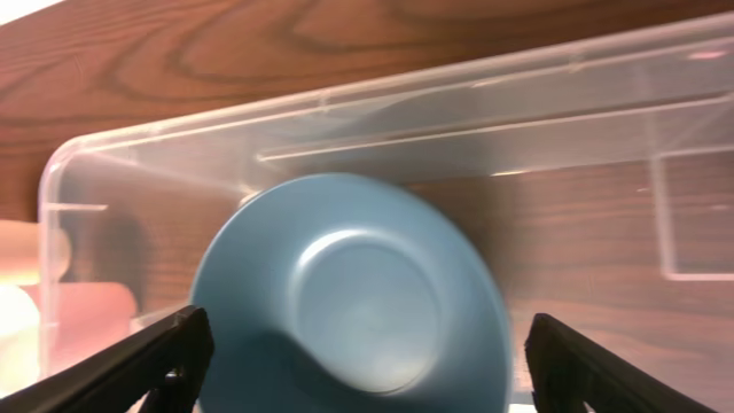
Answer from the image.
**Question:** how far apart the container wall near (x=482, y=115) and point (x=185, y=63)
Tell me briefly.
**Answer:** The vector from the container wall near (x=482, y=115) to point (x=185, y=63) has a length of 0.288 m.

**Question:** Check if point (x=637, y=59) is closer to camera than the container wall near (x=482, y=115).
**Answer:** yes

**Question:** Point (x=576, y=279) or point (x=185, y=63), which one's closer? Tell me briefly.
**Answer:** Comparing point (x=185, y=63) and point (x=576, y=279), the smaller distance from the camera belongs to point (x=576, y=279).

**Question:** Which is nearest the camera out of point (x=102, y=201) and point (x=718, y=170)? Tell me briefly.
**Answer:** Of point (x=102, y=201) and point (x=718, y=170), the camera is closer to point (x=718, y=170).

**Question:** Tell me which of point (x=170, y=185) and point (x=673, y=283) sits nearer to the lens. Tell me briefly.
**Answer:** Measured from the camera, the closer of point (x=170, y=185) and point (x=673, y=283) is point (x=673, y=283).

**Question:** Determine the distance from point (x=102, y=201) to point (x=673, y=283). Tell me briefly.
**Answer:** The distance of point (x=102, y=201) from point (x=673, y=283) is about 0.442 m.

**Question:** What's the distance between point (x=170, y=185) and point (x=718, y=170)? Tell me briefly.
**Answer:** The segment joining point (x=170, y=185) and point (x=718, y=170) has a length of 0.378 m.

